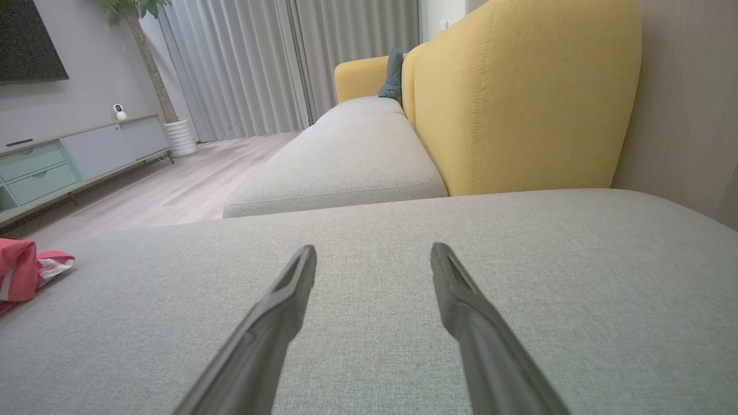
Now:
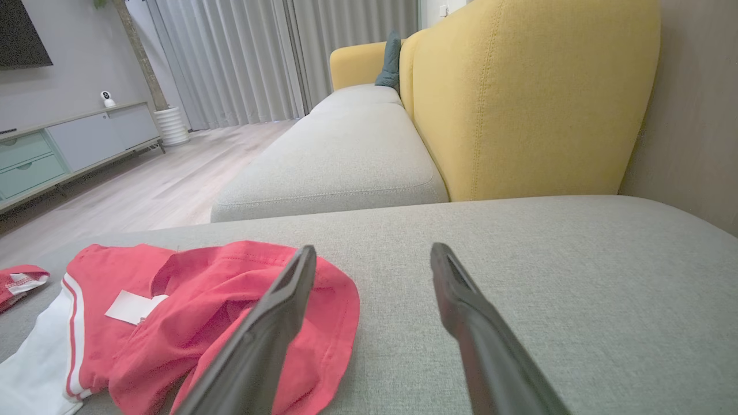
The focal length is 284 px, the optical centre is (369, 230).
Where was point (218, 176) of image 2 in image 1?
[226, 185]
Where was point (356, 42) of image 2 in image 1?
[360, 56]
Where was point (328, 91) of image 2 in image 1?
[333, 103]
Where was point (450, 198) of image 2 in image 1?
[449, 194]
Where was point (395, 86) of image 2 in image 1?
[398, 98]
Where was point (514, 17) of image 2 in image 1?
[505, 25]
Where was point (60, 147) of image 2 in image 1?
[73, 157]
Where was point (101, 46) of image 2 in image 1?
[115, 61]
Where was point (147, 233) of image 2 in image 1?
[165, 226]
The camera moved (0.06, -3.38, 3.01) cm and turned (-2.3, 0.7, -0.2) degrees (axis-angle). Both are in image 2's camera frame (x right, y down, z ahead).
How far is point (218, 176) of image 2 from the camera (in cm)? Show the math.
In image 1: (226, 185)
Lens distortion: small
With the camera's turn undone = (226, 185) rotated by (2.3, -0.7, 0.2) degrees = (221, 172)
Parallax in y = 172 - 176 = -4 px, too small to triangulate
Depth by eye ≈ 193.3 cm
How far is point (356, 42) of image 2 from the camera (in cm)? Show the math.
In image 1: (360, 56)
Lens distortion: small
With the camera's turn undone = (360, 56) rotated by (2.3, -0.7, 0.2) degrees = (357, 40)
Parallax in y = 40 - 42 = -2 px, too small to triangulate
Depth by eye ≈ 321.4 cm
